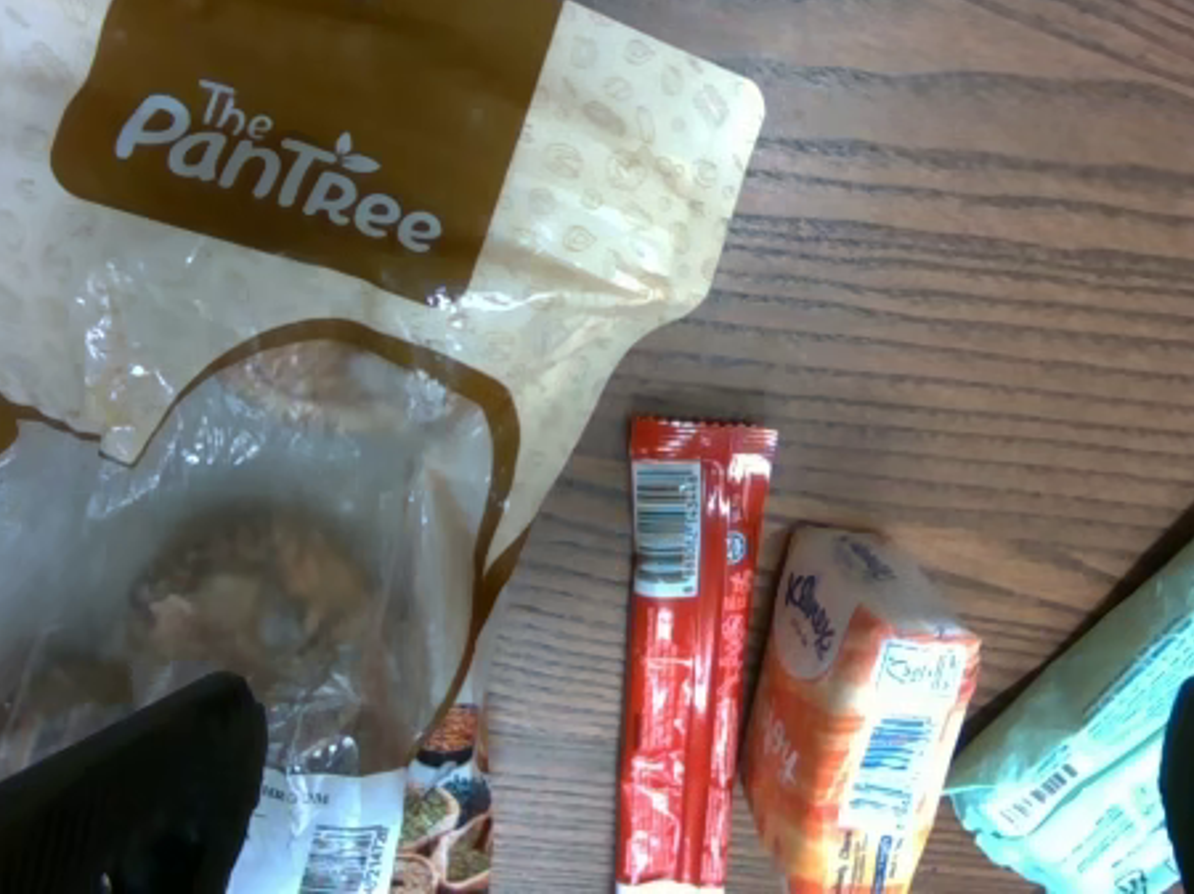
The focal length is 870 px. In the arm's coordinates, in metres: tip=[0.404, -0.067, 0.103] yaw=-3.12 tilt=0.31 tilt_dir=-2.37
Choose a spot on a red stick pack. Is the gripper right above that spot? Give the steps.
Red stick pack: at (696, 460)
Going straight down, the gripper lands at: (589, 452)
Error right in the picture ≈ 0.024 m
Error up in the picture ≈ -0.002 m
Picture right, in the arm's axes = (cos(yaw), sin(yaw)) = (cos(-3.12), sin(-3.12)) = (-1.000, -0.022)
Picture up, in the arm's axes = (-sin(yaw), cos(yaw)) = (0.022, -1.000)
Move = error right × picture right + error up × picture up = 0.024 × (-1.000, -0.022) + (-0.002) × (0.022, -1.000) = (-0.024, 0.001) m
Target = tip + move = (0.404, -0.067) + (-0.024, 0.001) = (0.380, -0.066) m
Distance to move = √((-0.024)² + 0.001²) = 0.024 m
Lined up (within 0.02 m)? 0.024 ≥ 0.02, so no
